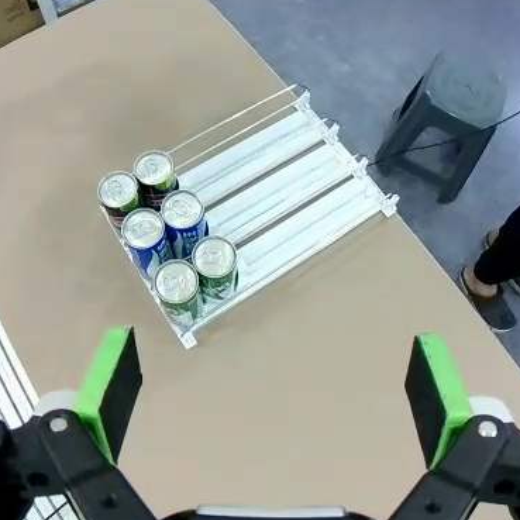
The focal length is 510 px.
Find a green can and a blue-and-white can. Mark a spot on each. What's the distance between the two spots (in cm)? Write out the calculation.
Green can: pixel (214, 255), depth ≈ 58.1 cm
Blue-and-white can: pixel (143, 227), depth ≈ 58.7 cm
Offset in the image plane ≈ 9.2 cm
Depth offset = 58.7 - 58.1 = 0.6 cm
Total distance = sqrt(offset in the image plane^2 + depth offset^2) = sqrt(9.2^2 + 0.6^2) = 9.2 cm
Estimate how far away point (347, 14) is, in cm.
216.3
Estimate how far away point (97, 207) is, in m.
0.747
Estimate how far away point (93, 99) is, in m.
0.831
